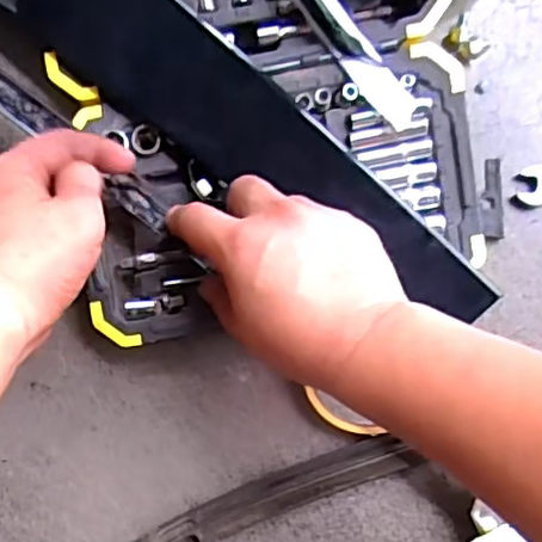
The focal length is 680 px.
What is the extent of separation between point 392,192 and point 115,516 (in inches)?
11.28

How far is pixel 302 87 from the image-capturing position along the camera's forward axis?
462mm

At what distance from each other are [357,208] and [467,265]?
3.11 inches

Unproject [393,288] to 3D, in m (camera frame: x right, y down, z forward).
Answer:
(0.062, 0.012, 0.363)

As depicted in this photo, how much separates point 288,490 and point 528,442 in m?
0.22

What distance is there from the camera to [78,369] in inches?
18.14

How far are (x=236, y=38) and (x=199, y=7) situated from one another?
0.104 ft

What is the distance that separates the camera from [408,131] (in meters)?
0.46

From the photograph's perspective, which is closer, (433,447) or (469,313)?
(433,447)

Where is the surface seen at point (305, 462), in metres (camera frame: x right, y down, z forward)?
(0.024, 0.134, 0.460)

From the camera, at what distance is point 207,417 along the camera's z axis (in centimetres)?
46.5

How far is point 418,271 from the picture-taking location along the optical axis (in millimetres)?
451

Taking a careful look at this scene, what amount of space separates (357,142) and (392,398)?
0.672 ft

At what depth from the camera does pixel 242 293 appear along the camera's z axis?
1.154ft

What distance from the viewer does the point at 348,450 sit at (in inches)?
18.17

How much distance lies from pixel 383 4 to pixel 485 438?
308mm

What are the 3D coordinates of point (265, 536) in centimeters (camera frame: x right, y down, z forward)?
(-0.3, 18.9, 45.8)

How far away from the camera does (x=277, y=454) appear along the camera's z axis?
1.533ft

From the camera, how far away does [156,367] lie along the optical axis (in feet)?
1.52
